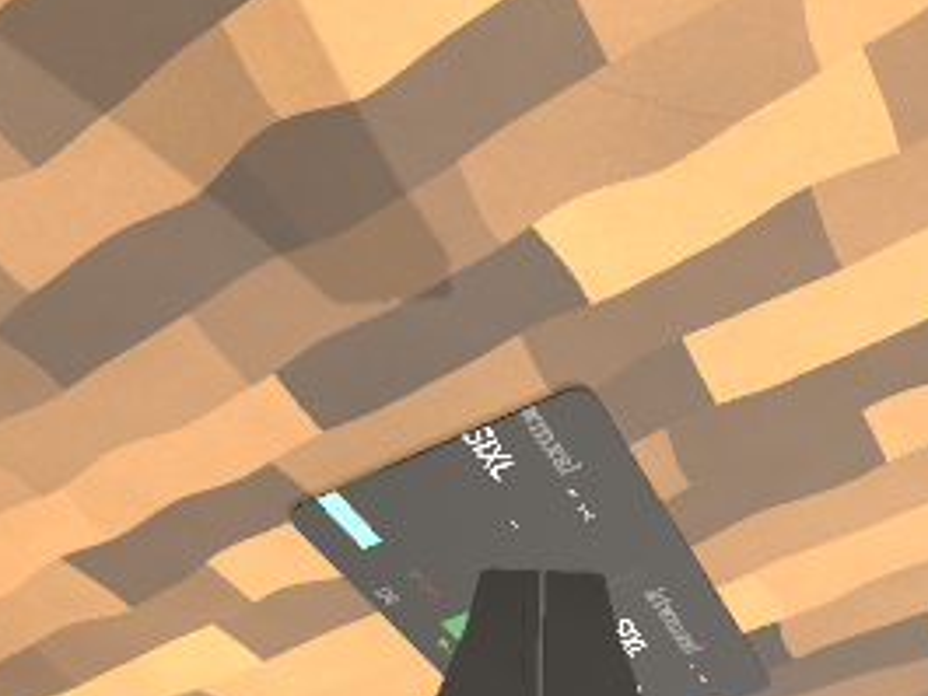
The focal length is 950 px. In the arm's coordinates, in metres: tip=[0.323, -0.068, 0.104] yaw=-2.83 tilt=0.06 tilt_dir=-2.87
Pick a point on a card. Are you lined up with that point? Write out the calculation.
Card: at (537, 515)
Going straight down, the gripper lands at: (534, 456)
Error right in the image ≈ 0.001 m
Error up in the image ≈ -0.013 m
Image right, in the arm's axes = (cos(yaw), sin(yaw)) = (cos(-2.83), sin(-2.83)) = (-0.952, -0.307)
Image up, in the arm's axes = (-sin(yaw), cos(yaw)) = (0.307, -0.952)
Move = error right * image right + error up * image up = 0.001 * (-0.952, -0.307) + (-0.013) * (0.307, -0.952) = (-0.005, 0.012) m
New position = tip + move = (0.323, -0.068) + (-0.005, 0.012) = (0.318, -0.056) m
Distance to move = sqrt((-0.005)^2 + 0.012^2) = 0.013 m
Lined up (within 0.02 m)? 0.013 < 0.02, so yes
